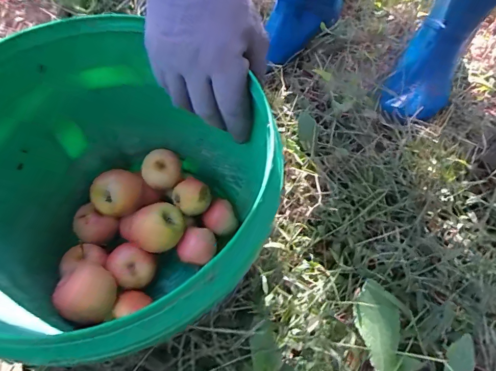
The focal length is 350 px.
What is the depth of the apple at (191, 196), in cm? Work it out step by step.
Opposite edges: (178, 183), (206, 210)
Real span: about 4.9 cm
Span in pixels = sqrt((206 - 178)^2 + (210 - 183)^2) = 39 px
Depth = focal length * real span / span in pixels = 350 * 4.9 / 39 = 44.0 cm
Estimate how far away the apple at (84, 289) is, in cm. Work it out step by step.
Opposite edges: (52, 294), (117, 294)
Real span: about 6.8 cm
Span in pixels = 117 - 52 = 65 px
Depth = focal length * real span / span in pixels = 350 * 6.8 / 65 = 36.6 cm
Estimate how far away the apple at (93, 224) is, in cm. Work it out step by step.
Opposite edges: (74, 214), (114, 237)
Real span: about 5.7 cm
Span in pixels = sqrt((114 - 74)^2 + (237 - 214)^2) = 46 px
Depth = focal length * real span / span in pixels = 350 * 5.7 / 46 = 43.4 cm
